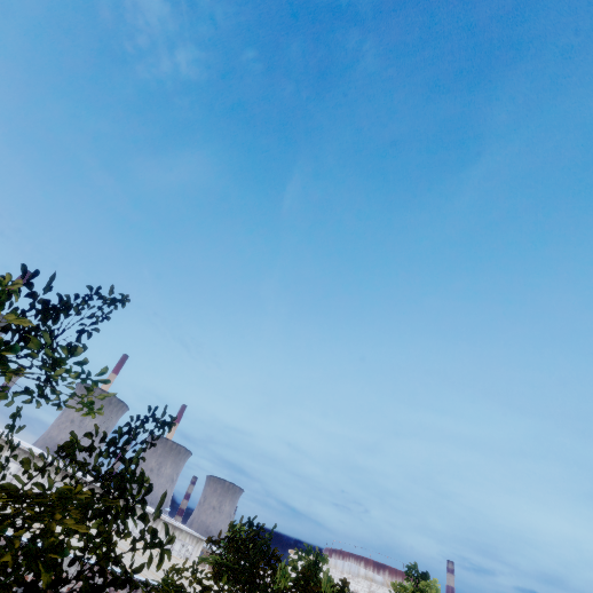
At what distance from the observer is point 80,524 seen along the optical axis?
294cm

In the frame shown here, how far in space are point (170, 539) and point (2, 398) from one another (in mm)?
3217

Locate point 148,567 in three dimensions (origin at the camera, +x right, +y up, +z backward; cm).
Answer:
(-128, -227, -316)

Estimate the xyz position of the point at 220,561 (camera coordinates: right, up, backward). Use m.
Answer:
(-2.10, -6.96, -10.05)

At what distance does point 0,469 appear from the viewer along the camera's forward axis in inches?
194

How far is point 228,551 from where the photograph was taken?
10981 millimetres

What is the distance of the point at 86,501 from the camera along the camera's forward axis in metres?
2.53

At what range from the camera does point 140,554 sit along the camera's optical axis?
15.7m

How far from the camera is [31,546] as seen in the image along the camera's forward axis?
268cm

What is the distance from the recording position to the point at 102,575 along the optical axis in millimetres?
3285

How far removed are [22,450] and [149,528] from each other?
33542 millimetres

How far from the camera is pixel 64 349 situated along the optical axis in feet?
14.1

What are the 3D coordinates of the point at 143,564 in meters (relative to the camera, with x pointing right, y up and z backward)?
(-1.33, -2.27, -3.19)

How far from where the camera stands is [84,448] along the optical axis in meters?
5.01
